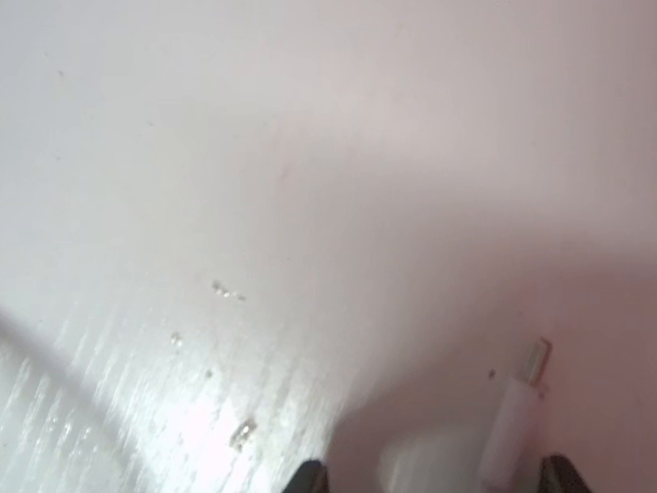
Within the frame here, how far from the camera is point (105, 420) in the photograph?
11.4cm

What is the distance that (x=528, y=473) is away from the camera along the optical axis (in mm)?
97

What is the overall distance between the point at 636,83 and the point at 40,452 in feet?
0.422

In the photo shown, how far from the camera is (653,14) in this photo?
0.083 metres

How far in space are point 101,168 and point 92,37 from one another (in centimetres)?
2.3

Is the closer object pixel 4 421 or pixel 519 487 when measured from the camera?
pixel 519 487

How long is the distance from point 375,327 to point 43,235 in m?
0.064

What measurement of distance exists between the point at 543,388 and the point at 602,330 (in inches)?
0.58

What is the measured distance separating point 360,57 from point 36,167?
0.209 ft

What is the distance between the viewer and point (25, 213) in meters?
0.113

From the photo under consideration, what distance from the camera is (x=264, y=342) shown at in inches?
4.16

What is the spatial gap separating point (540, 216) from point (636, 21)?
3.7 centimetres

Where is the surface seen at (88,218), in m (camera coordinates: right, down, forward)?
(-0.043, -0.006, 0.110)

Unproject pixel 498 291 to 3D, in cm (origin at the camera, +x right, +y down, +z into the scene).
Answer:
(3.2, 0.7, 9.5)

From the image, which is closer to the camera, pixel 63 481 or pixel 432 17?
pixel 432 17

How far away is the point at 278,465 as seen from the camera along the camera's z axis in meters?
0.108

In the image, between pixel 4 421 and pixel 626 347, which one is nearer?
pixel 626 347

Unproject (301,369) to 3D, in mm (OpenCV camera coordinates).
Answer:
(-4, 21, 105)

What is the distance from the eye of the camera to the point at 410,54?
94 millimetres

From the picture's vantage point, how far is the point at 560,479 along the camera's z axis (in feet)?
0.280

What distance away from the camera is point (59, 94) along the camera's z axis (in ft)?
0.355
